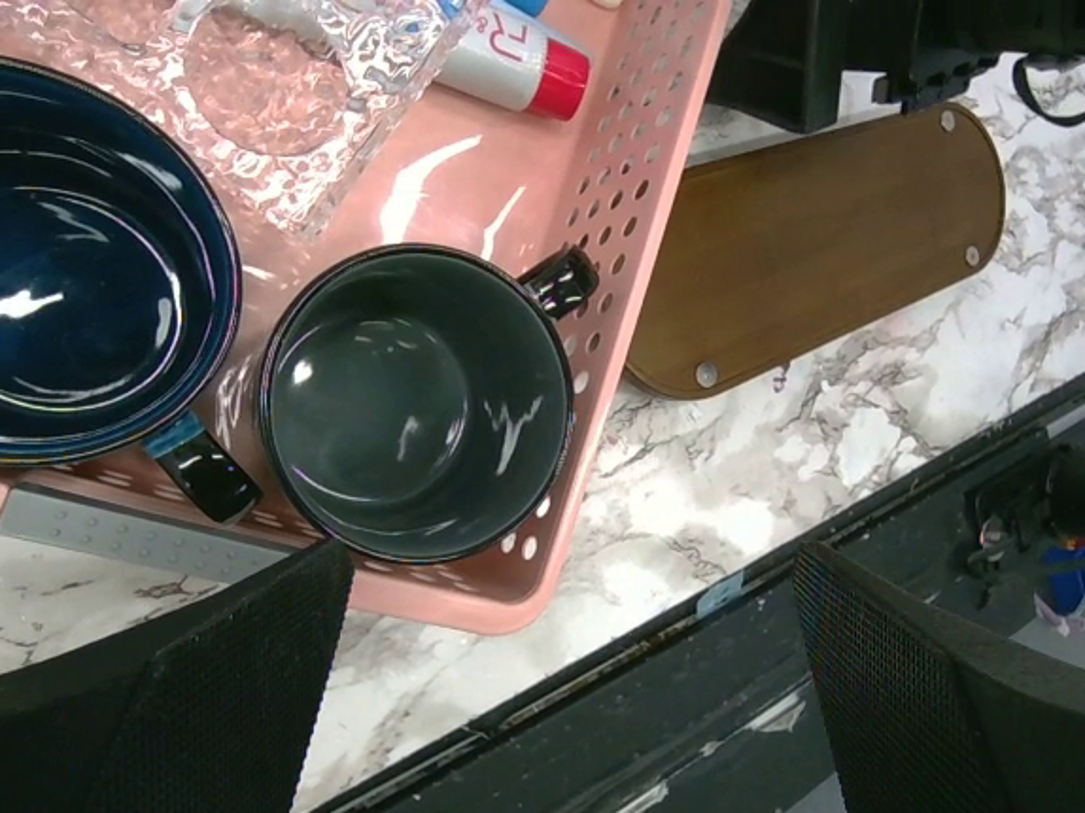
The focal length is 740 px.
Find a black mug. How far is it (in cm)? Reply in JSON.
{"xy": [413, 401], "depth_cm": 28.2}
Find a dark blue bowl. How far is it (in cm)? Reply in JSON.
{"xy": [87, 284], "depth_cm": 23.0}
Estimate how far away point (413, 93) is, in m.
0.20
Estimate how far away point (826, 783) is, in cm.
42.8
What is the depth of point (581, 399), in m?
0.25
